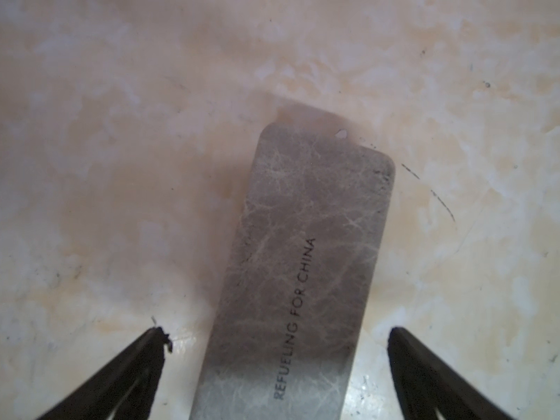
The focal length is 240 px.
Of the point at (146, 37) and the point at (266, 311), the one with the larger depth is the point at (146, 37).
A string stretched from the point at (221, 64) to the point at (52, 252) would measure 13.2 cm.
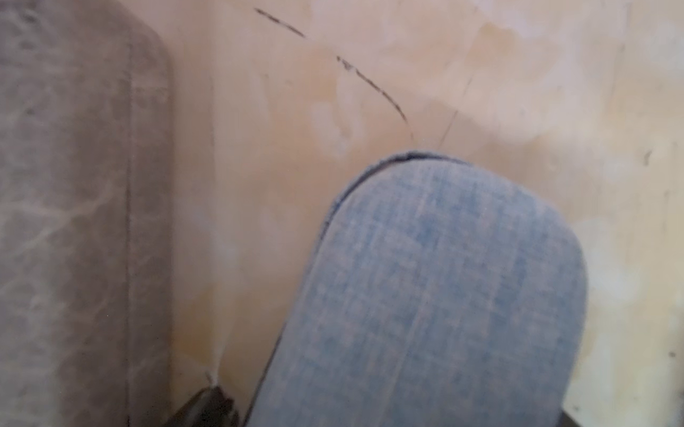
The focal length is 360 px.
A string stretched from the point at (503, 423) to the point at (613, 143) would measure 7.1 cm.
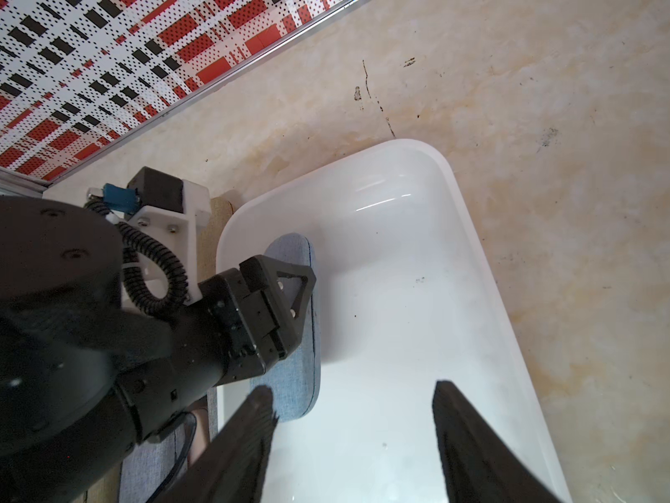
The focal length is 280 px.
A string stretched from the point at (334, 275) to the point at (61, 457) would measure 23.7 cm.
